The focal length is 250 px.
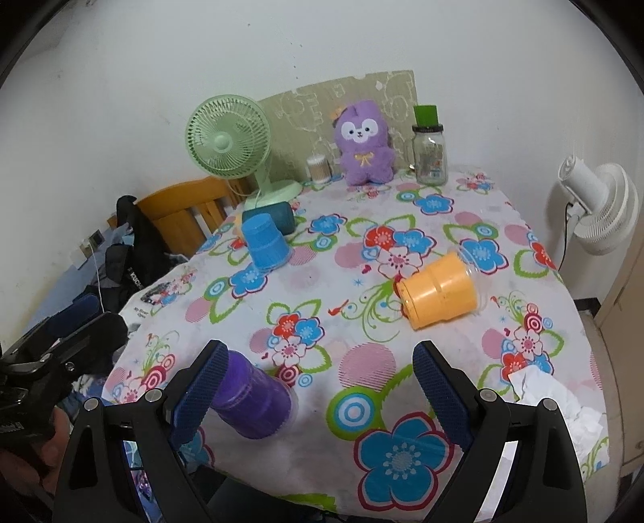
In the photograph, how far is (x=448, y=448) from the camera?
15.1 centimetres

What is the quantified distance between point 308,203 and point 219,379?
53.0 cm

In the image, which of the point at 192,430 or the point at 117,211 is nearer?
the point at 192,430

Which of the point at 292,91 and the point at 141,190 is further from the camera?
the point at 141,190

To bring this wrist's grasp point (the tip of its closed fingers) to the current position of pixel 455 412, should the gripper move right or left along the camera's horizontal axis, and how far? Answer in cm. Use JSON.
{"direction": "right", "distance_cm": 4.5}

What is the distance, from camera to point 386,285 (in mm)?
316

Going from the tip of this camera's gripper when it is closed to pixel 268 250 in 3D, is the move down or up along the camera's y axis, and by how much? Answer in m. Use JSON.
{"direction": "up", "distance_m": 0.075}

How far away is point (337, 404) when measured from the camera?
215 mm

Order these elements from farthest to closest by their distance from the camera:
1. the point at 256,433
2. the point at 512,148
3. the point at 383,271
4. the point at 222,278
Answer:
1. the point at 512,148
2. the point at 222,278
3. the point at 383,271
4. the point at 256,433

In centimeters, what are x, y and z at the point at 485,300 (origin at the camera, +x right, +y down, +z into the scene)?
(20.1, 3.0, 25.1)

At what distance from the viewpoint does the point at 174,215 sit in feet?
2.927

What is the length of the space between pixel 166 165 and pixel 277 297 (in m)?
0.825

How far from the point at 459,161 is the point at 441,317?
56.7cm

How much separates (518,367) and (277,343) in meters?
0.278

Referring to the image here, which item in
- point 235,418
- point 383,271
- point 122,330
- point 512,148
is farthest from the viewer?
point 512,148

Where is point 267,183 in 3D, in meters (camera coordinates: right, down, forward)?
(-0.147, -0.255, 0.645)

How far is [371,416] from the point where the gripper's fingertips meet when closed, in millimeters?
124

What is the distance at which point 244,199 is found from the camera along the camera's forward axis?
2.524 feet

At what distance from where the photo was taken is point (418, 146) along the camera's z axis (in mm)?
464

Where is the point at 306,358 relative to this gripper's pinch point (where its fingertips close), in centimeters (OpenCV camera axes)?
(-1.6, 5.6, 13.5)

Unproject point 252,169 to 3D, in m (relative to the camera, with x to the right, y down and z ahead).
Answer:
(-0.165, -0.257, 0.552)

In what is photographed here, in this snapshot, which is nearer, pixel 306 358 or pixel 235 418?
pixel 235 418

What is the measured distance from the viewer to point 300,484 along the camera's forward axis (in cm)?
15.8

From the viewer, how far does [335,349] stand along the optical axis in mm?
265

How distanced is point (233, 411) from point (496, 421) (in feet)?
0.579

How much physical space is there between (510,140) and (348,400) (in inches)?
29.97

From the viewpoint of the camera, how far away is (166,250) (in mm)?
1021
